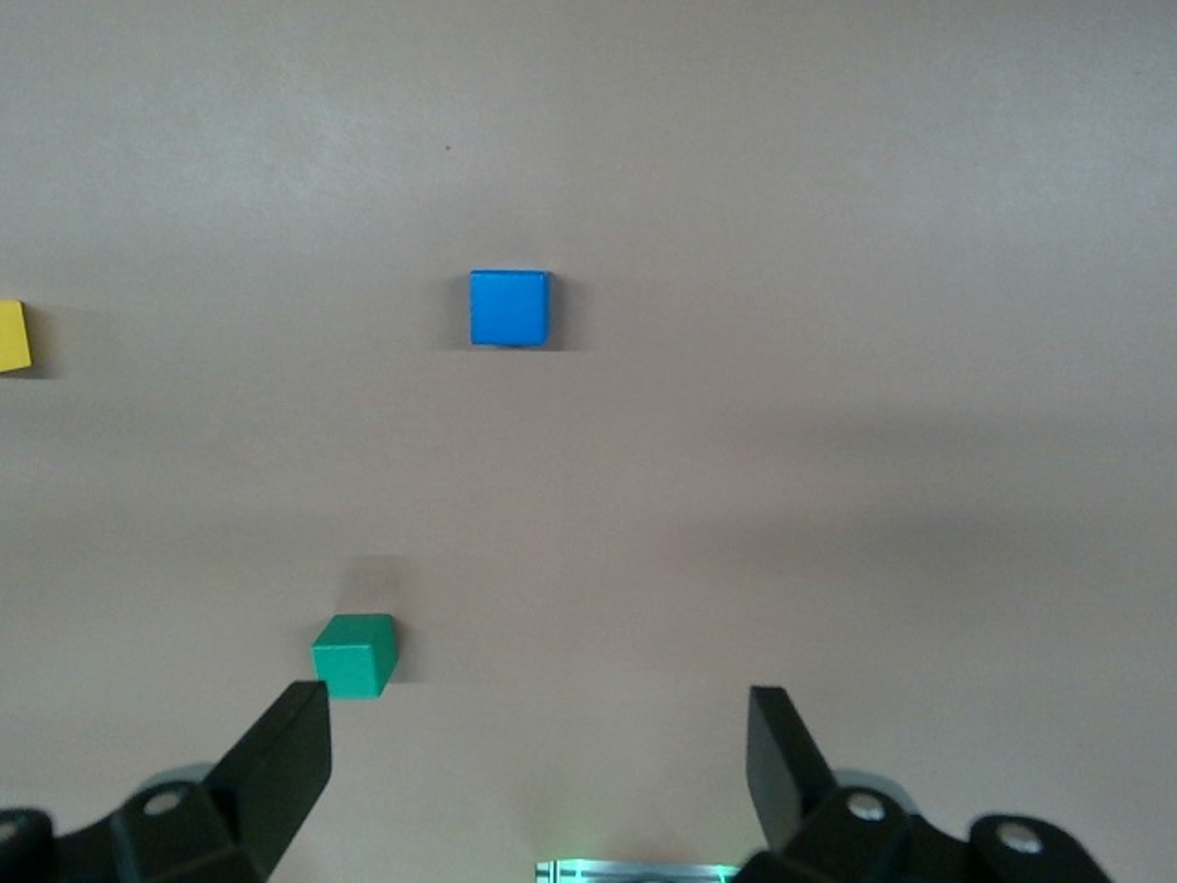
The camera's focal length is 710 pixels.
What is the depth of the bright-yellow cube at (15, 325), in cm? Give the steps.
Actual size: about 5.0 cm
Edges: (15, 302), (15, 368)
Size in the image = 368 - 302 = 66 px
Distance = focal length * actual size / size in the image = 710 * 5.0 / 66 = 53.8 cm
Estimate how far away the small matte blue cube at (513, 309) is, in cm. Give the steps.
Actual size: about 5.2 cm
Edges: (471, 309), (548, 309)
Size in the image = 548 - 471 = 77 px
Distance = focal length * actual size / size in the image = 710 * 5.2 / 77 = 47.9 cm
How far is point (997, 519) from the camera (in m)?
0.563
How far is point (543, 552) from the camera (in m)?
0.580
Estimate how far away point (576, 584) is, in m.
0.587
